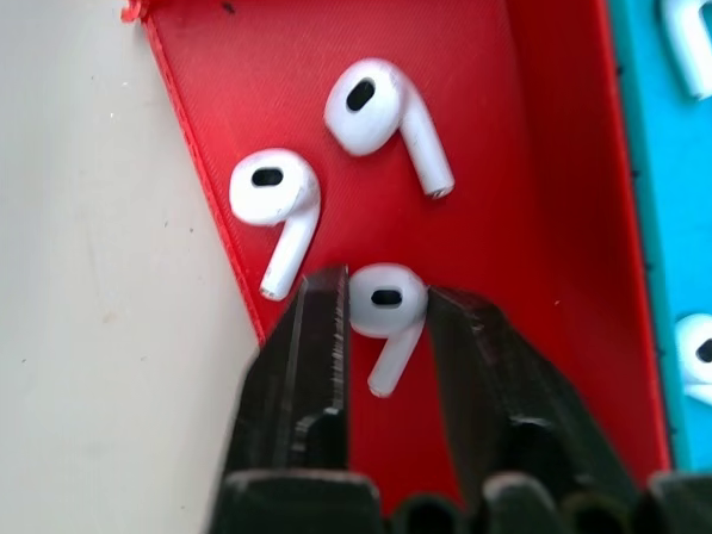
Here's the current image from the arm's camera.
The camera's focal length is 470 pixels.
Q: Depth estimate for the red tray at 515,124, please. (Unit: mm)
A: 107 millimeters
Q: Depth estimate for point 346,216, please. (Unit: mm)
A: 108 millimeters
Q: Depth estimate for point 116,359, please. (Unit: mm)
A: 114 millimeters
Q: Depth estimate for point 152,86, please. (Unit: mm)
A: 100 millimeters
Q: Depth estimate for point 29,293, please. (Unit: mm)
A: 109 millimeters
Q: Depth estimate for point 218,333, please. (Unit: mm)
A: 113 millimeters
